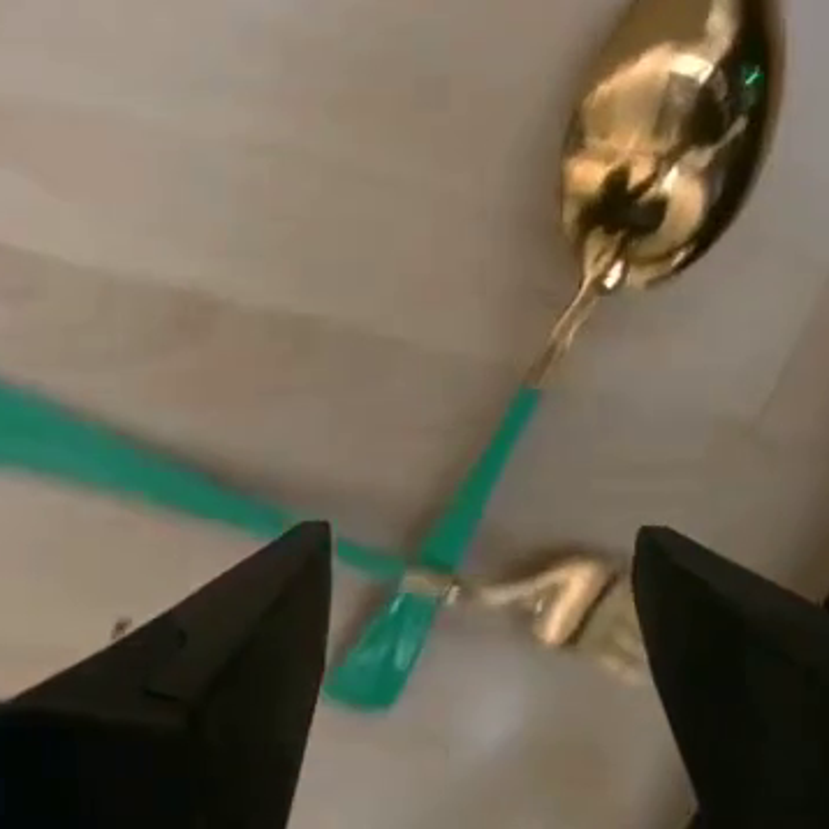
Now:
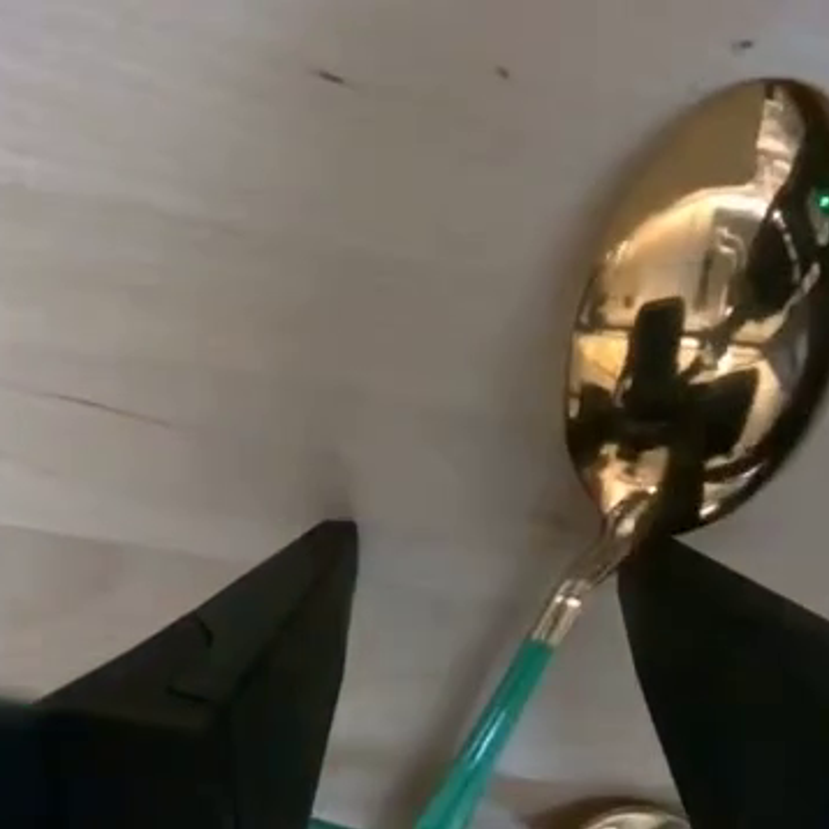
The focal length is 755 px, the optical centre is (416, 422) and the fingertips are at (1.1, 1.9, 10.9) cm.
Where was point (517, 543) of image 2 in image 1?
[509, 315]
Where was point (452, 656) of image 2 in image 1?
[457, 413]
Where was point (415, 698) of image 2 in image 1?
[425, 452]
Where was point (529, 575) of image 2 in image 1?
[519, 341]
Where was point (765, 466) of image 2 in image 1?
[692, 251]
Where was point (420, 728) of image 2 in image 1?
[427, 481]
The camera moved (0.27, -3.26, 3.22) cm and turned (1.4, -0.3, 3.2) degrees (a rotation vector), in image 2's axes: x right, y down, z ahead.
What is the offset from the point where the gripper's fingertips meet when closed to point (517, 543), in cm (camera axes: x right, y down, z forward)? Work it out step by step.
Same point in image 1: (509, 315)
Lens distortion: small
With the camera's turn undone = (509, 315) rotated by (-1.4, 0.3, -3.2) degrees = (507, 329)
Parallax in y = 329 - 543 = -214 px
Pixels from centre = 329 - 422 = -93 px
Depth = (focal length * move down - pixels from centre * move ahead) / parallax = (755 * (-3.26) - (-93) * 3.22) / (-214) = (-2461.3 - (-299.46)) / (-214) = -2161.84 / (-214) = 10.1 cm
Right of the camera = (x - centre x) * depth / focal length = (517 - 416) * 10.1 / 755 = 1.4 cm
Down from the camera = (y - centre y) * depth / focal length = (543 - 422) * 10.1 / 755 = 1.6 cm
From the fingertips = (right, down, depth) - fingertips = (1.4, 1.6, 10.1) - (1.1, 1.9, 10.9) = (0.3, -0.3, -0.8) cm
Would the fingertips close on that exact spot? yes
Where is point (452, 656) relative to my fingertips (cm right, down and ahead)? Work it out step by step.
Same point in image 1: (457, 413)
Lens distortion: small
With the camera's turn undone = (457, 413) rotated by (-1.4, 0.3, -3.2) degrees = (461, 429)
Parallax in y = 429 - 656 = -227 px
Pixels from centre = 429 - 422 = 7 px
Depth = (focal length * move down - pixels from centre * move ahead) / parallax = (755 * (-3.26) - 7 * 3.22) / (-227) = (-2461.3 - 22.54) / (-227) = -2483.84 / (-227) = 10.9 cm
Right of the camera = (x - centre x) * depth / focal length = (452 - 416) * 10.9 / 755 = 0.5 cm
Down from the camera = (y - centre y) * depth / focal length = (656 - 422) * 10.9 / 755 = 3.4 cm
From the fingertips = (right, down, depth) - fingertips = (0.5, 3.4, 10.9) - (1.1, 1.9, 10.9) = (-0.6, 1.5, 0.0) cm
Would the fingertips close on that exact spot? maybe
